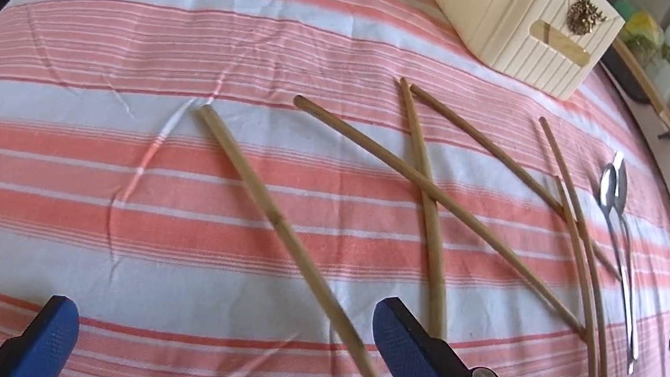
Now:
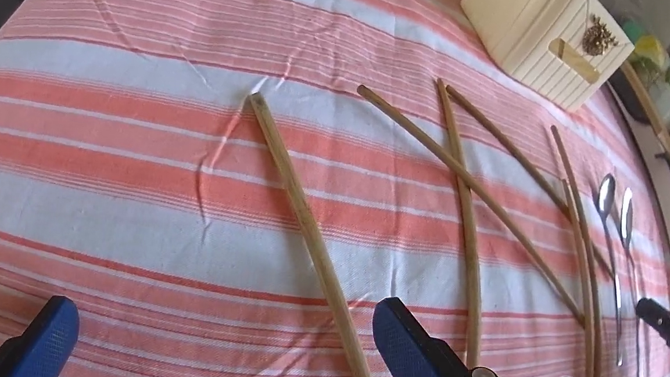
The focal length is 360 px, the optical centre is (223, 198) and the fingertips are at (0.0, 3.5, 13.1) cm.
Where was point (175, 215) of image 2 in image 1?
[83, 254]
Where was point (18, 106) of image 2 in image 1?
out of view
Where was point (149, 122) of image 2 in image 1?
[68, 158]
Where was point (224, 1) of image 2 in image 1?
[161, 22]
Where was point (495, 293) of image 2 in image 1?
[470, 318]
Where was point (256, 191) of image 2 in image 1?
[169, 224]
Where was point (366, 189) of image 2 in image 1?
[302, 212]
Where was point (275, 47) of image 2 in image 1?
[207, 65]
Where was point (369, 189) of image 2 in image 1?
[306, 212]
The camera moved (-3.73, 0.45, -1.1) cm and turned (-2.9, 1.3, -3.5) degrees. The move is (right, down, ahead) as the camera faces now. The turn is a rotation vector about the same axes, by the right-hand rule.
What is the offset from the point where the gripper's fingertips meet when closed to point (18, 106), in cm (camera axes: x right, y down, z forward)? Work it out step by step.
Match in image 1: out of view, so can't triangulate
Depth ≈ 14.9 cm
Right of the camera ≈ -9.9 cm
Down from the camera ≈ -4.4 cm
Offset = (right, down, depth) - fingertips = (-9.9, -4.4, 14.9) - (0.0, 3.5, 13.1) = (-9.9, -7.9, 1.8) cm
Is that point where the fingertips would close? no
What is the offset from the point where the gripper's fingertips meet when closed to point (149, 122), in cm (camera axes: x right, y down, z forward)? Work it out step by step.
Match in image 1: (68, 158)
Lens distortion: too large to triangulate
Depth ≈ 15.4 cm
Right of the camera ≈ -3.3 cm
Down from the camera ≈ -3.4 cm
Offset = (right, down, depth) - fingertips = (-3.3, -3.4, 15.4) - (0.0, 3.5, 13.1) = (-3.3, -6.9, 2.3) cm
Is that point where the fingertips would close? no
